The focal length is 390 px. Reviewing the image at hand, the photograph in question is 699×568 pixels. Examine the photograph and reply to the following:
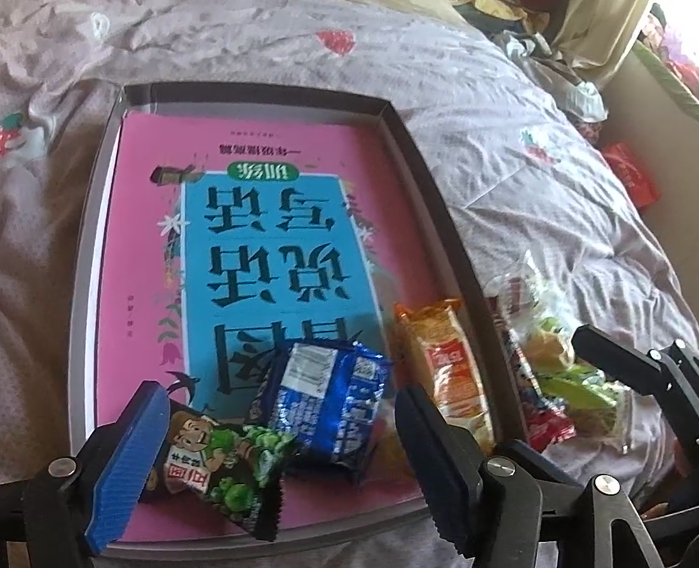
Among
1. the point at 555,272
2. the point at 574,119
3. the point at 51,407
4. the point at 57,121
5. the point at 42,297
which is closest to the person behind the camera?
the point at 51,407

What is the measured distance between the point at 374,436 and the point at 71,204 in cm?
22.3

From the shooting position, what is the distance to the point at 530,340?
0.27 m

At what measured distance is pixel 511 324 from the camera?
0.24m

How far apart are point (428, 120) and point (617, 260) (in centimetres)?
28.2

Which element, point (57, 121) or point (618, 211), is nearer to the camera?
point (57, 121)

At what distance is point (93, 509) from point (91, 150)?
0.26m

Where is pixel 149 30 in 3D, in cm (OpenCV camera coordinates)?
(-21.9, -29.8, 34.1)

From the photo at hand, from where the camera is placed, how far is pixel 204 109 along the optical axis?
270 millimetres

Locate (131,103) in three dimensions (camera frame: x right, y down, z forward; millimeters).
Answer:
(-161, -140, 242)

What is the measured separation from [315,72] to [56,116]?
25.0 cm

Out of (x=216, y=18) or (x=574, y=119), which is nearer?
(x=216, y=18)

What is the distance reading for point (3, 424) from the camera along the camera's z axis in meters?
0.13

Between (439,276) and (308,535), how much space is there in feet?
0.59

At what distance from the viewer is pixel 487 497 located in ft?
0.24

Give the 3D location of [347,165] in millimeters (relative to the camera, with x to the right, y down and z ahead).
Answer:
(0, -91, 295)

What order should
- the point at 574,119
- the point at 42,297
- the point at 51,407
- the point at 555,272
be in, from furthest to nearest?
the point at 574,119 > the point at 555,272 > the point at 42,297 > the point at 51,407

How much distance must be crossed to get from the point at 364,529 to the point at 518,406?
4.25 inches

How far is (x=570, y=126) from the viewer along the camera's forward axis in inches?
22.09

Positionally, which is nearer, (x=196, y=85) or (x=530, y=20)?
(x=196, y=85)

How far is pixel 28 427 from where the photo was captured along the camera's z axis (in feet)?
0.44

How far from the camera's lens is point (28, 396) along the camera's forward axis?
141 millimetres

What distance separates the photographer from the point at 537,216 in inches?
13.09
